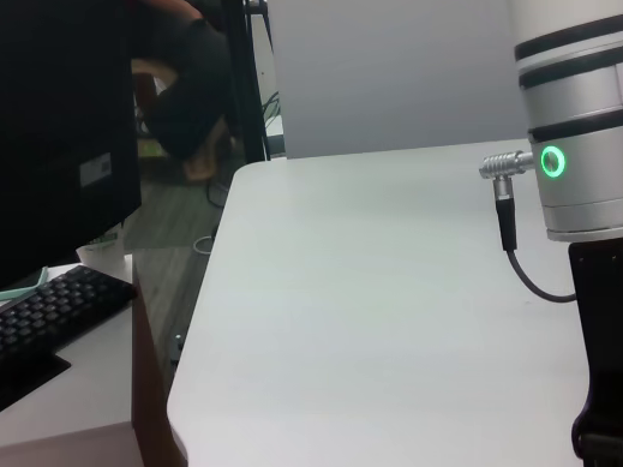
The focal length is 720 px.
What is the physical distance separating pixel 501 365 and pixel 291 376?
0.451 feet

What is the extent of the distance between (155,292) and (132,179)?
1.064m

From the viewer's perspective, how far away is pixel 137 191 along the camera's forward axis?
3.280ft

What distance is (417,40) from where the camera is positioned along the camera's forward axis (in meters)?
0.839

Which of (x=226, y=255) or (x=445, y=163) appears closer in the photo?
(x=226, y=255)

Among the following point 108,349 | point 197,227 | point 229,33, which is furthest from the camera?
point 197,227

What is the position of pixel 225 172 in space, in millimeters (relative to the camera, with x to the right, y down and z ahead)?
(-309, -219, 2608)

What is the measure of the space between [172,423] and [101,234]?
0.542 meters

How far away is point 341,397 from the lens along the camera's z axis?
461 millimetres

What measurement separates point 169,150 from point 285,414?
220.6 cm

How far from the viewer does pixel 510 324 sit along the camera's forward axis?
19.79 inches

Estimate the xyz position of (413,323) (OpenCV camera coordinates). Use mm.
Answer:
(73, 64, 518)

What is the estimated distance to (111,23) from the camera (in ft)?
2.777

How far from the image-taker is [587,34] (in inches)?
10.75

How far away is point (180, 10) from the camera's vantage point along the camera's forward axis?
7.623ft

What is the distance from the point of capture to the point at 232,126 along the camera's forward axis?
252.4cm

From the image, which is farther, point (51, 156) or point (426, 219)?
point (51, 156)

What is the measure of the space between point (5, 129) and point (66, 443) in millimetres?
335

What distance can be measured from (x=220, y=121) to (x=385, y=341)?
2.087 metres

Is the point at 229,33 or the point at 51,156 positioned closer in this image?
the point at 51,156

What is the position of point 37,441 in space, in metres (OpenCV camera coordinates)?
(-0.287, 0.219, 0.765)

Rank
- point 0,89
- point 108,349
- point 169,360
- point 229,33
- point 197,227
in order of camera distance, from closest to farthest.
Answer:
point 0,89
point 108,349
point 229,33
point 169,360
point 197,227

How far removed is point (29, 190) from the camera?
0.817m
